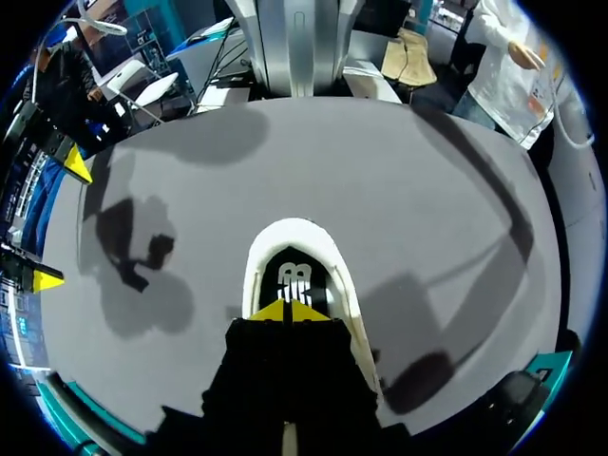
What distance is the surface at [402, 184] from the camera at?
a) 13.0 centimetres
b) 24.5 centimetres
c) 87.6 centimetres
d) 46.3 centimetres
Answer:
b) 24.5 centimetres
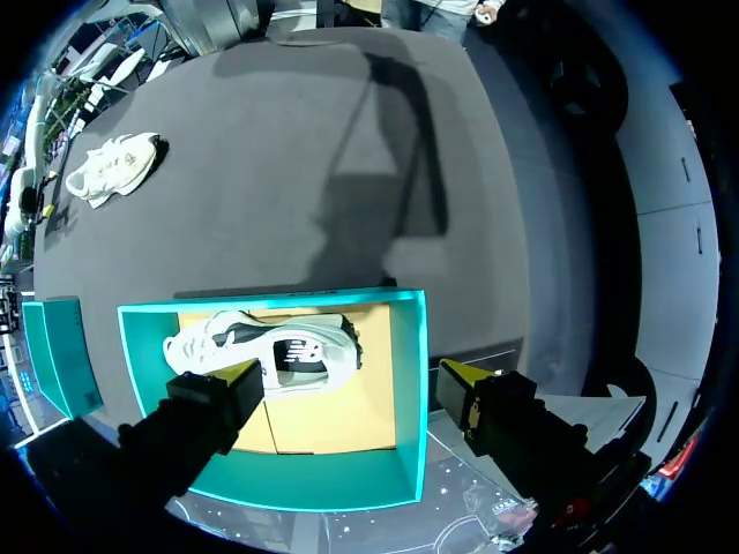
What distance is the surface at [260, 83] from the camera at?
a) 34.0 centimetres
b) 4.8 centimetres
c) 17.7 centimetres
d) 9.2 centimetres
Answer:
a) 34.0 centimetres
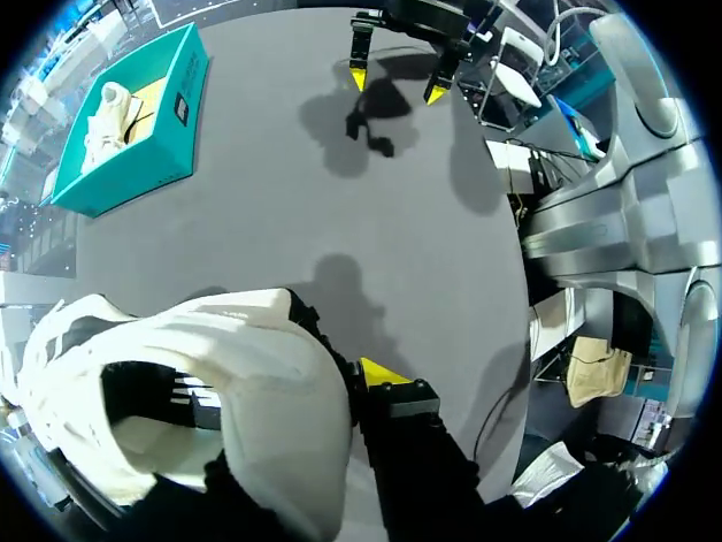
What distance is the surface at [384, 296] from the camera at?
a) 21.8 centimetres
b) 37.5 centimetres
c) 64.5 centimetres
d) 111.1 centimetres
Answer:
b) 37.5 centimetres
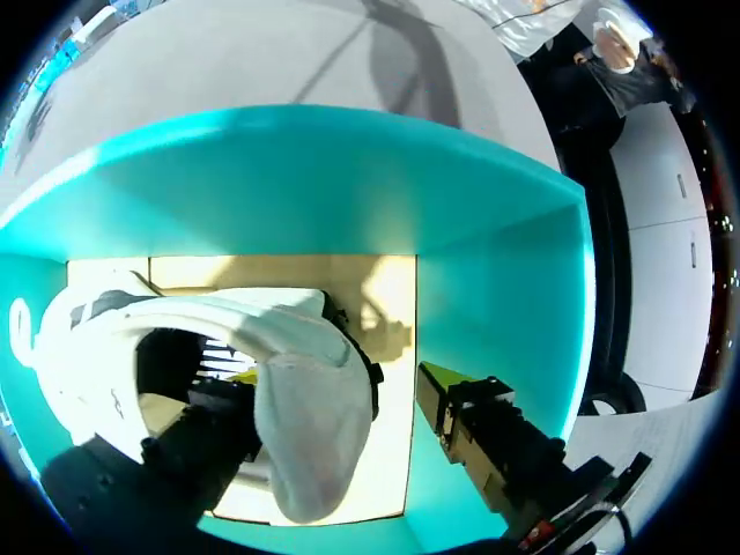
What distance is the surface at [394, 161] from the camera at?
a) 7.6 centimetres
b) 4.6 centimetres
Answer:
b) 4.6 centimetres
